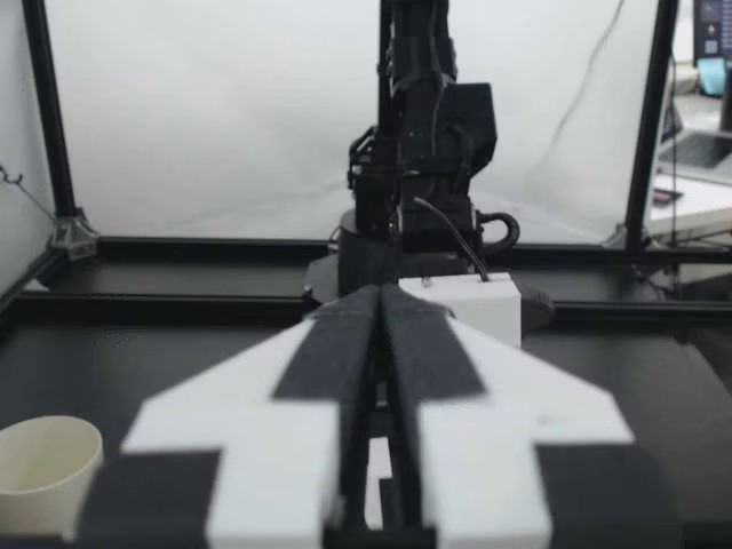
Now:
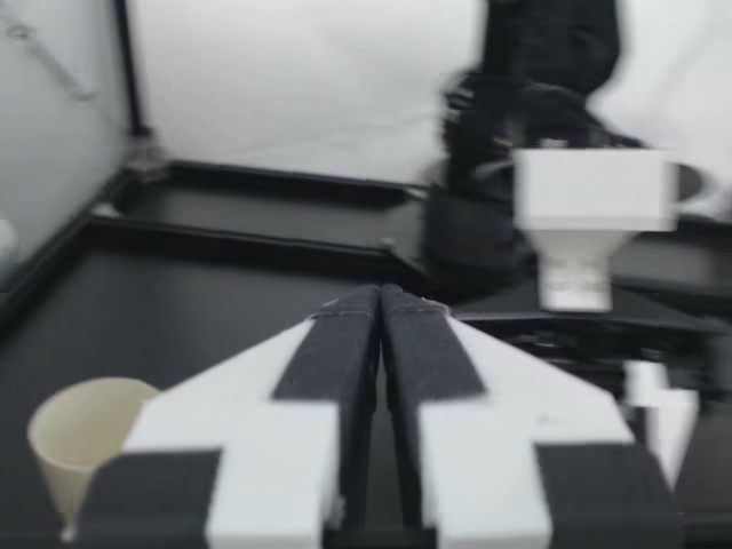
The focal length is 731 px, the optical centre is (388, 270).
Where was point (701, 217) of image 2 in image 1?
[595, 246]
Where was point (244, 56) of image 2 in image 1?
[161, 136]
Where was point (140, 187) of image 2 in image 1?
[67, 264]
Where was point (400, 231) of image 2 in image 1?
[321, 279]
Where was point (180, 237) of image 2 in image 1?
[110, 303]
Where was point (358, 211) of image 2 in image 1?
[280, 267]
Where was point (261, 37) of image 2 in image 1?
[176, 117]
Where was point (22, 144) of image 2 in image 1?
out of view
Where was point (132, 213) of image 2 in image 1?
[60, 288]
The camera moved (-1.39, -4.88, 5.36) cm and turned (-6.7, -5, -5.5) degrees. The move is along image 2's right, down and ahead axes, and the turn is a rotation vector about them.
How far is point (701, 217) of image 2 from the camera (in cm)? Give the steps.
Same point in image 1: (595, 246)
Lens distortion: small
Without the rotation = (595, 246) rotated by (6.7, 5, 5.5) degrees = (674, 182)
Disparity in y = 182 − 217 = -35 px
Pixels from centre = 182 − 270 = -88 px
Depth = (focal length × move down − pixels from centre × move ahead) / disparity = (731 × (-4.88) − (-88) × 5.36) / (-35) = (-3567.28 − (-471.68)) / (-35) = -3095.6 / (-35) = 88.4 cm
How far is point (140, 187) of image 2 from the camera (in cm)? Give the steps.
Same point in image 1: (67, 264)
Lens distortion: small
Without the rotation = (67, 264) rotated by (6.7, 5, 5.5) degrees = (144, 153)
Disparity in y = 153 − 187 = -34 px
Pixels from centre = 153 − 270 = -117 px
Depth = (focal length × move down − pixels from centre × move ahead) / disparity = (731 × (-4.88) − (-117) × 5.36) / (-34) = (-3567.28 − (-627.12)) / (-34) = -2940.16 / (-34) = 86.5 cm
